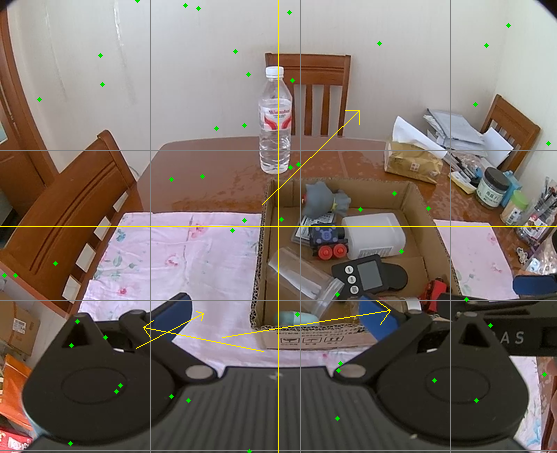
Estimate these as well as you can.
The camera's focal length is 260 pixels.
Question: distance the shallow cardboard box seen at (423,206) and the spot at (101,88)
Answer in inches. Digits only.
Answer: 63

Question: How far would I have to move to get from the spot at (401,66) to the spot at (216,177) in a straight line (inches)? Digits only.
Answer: 44

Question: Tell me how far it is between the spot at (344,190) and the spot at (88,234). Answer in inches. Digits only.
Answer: 21

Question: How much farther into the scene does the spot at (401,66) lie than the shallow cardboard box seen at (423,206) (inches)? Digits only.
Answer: 24

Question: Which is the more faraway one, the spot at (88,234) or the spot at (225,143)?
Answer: spot at (225,143)

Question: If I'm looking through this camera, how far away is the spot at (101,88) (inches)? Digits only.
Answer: 41

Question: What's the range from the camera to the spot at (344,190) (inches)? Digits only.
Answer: 16

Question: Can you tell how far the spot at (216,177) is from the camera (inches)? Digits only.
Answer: 21

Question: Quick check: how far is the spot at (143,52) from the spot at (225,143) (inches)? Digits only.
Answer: 35

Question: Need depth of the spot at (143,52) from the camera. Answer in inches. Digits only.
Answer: 36

